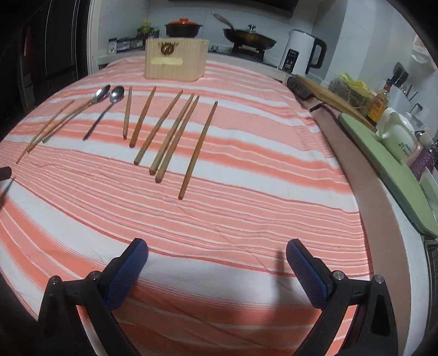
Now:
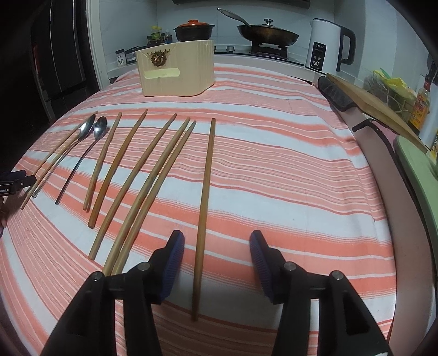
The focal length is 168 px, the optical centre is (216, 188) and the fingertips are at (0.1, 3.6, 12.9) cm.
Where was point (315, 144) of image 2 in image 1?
[282, 117]
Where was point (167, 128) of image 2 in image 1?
[179, 97]
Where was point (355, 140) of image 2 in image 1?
[312, 118]
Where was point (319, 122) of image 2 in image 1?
[285, 105]
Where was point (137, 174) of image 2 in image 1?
[165, 120]
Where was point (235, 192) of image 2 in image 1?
[234, 132]
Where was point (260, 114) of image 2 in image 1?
[243, 97]
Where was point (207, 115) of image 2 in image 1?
[205, 94]
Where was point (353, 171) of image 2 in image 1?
[309, 133]
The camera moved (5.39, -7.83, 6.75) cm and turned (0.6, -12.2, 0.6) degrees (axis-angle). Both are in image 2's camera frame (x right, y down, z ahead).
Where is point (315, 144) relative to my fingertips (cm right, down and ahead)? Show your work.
Match in image 1: (282, 117)
Lens distortion: too large to triangulate
Depth by eye ≈ 18.1 cm
Right of the camera ≈ 12.6 cm
Down from the camera ≈ -5.6 cm
Offset = (right, down, depth) − fingertips = (12.6, -5.6, 18.1) − (0.1, 3.6, 12.9) = (12.5, -9.2, 5.2) cm
Between the fingers? no
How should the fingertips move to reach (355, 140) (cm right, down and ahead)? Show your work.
Match in image 1: (312, 118)
Lens distortion: too large to triangulate
Depth by eye ≈ 18.3 cm
Right of the camera ≈ 21.2 cm
Down from the camera ≈ -7.5 cm
Offset = (right, down, depth) − fingertips = (21.2, -7.5, 18.3) − (0.1, 3.6, 12.9) = (21.1, -11.1, 5.4) cm
Between the fingers? no
